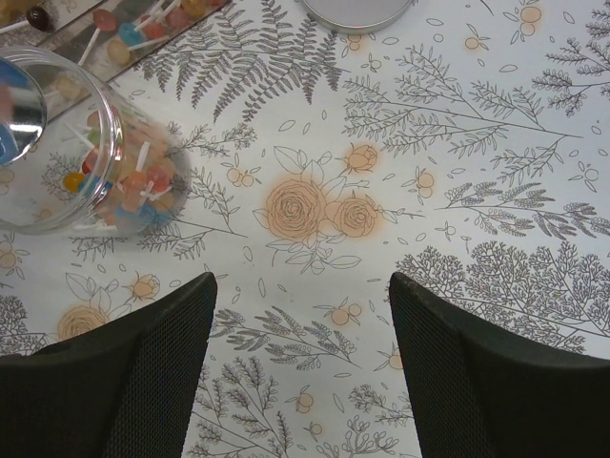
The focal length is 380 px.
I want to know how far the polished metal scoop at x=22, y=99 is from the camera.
around 16.2 cm
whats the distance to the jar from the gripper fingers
around 10.0 cm
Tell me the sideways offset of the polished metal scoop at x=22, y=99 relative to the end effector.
12.3 cm left
